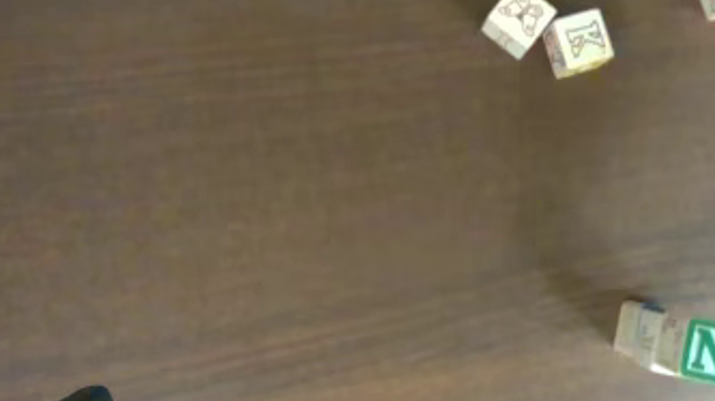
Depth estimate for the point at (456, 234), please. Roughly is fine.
42 centimeters
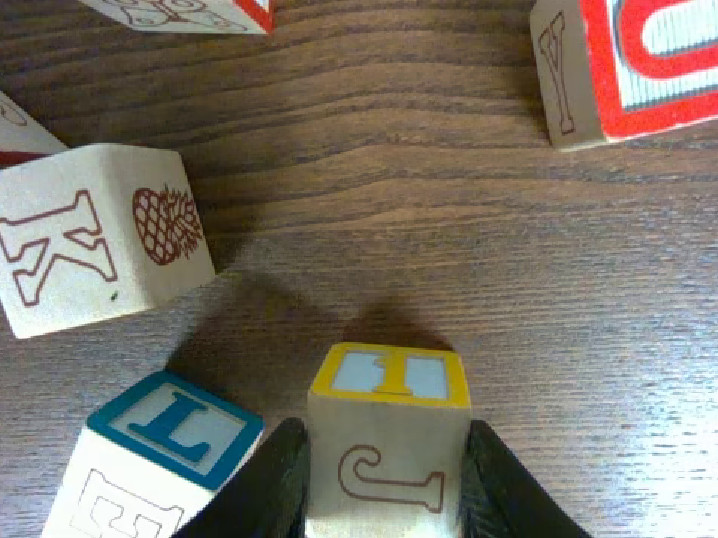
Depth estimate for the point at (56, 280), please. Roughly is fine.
9 centimeters
